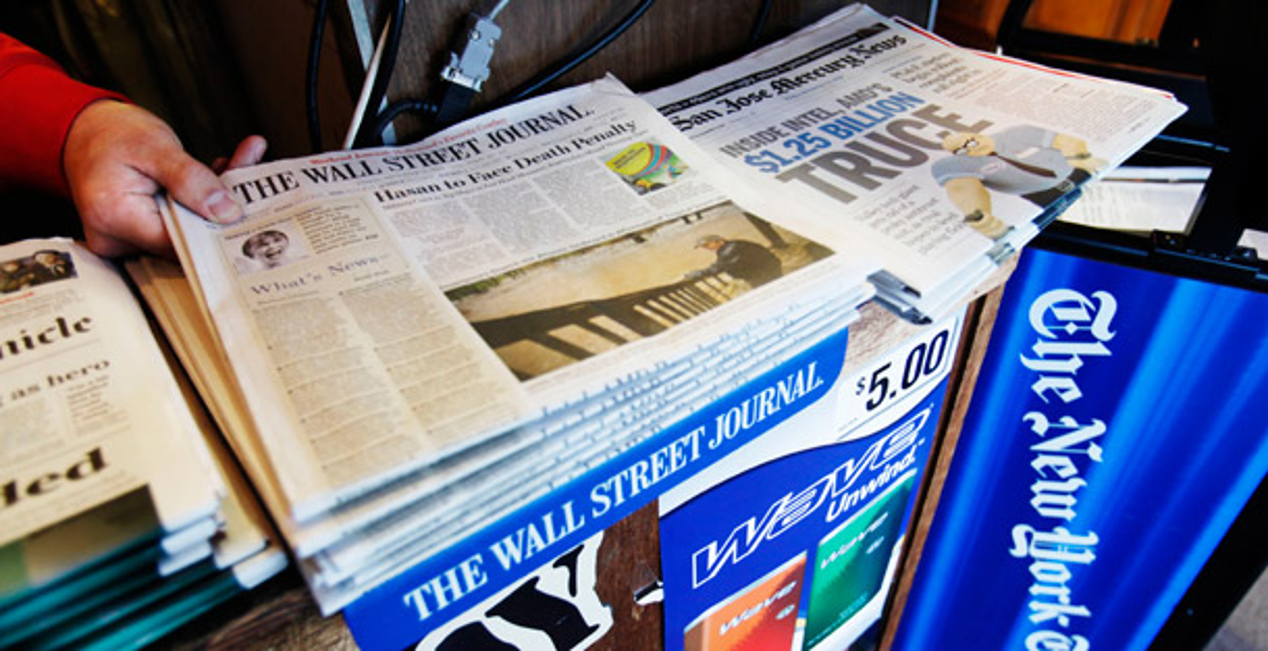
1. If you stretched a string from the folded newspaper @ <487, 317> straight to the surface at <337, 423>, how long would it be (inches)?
About 3.2 in, straight-line.
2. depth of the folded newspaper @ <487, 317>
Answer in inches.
I'd estimate 14.6 in.
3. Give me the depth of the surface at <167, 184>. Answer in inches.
Estimated at 16.0 in.
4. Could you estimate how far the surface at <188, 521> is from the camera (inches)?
About 11.3 in from the camera.
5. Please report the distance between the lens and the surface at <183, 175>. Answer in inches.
Approximately 16.0 in.
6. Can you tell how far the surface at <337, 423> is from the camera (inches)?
12.5 in or so.
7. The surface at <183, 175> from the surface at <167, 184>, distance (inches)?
Around 0.4 in.
